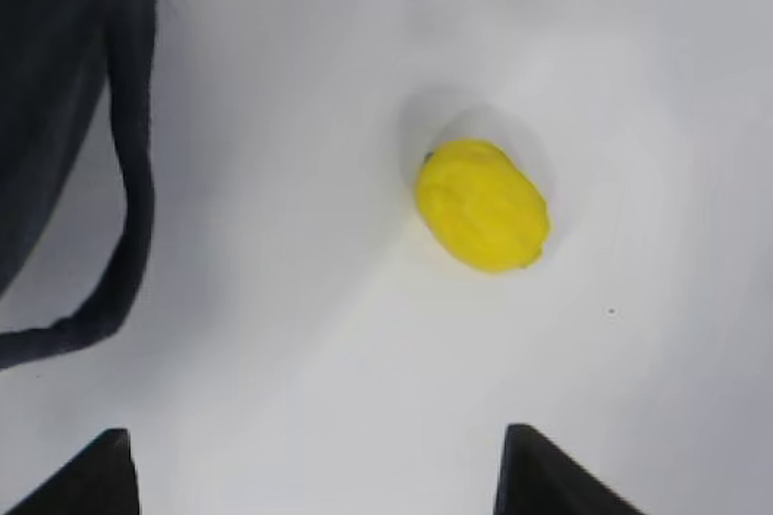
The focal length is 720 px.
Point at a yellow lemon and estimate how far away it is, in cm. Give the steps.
Location: (483, 209)
Edges: (433, 154), (532, 263)
Size in the image = √((532 - 433)² + (263 - 154)²) = 147 px
Actual size ≈ 6.4 cm
Distance = focal length · actual size / size in the image = 720 · 6.4 / 147 = 31.3 cm
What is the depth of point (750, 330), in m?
0.36
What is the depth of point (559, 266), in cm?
34.9
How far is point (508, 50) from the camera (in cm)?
34.5
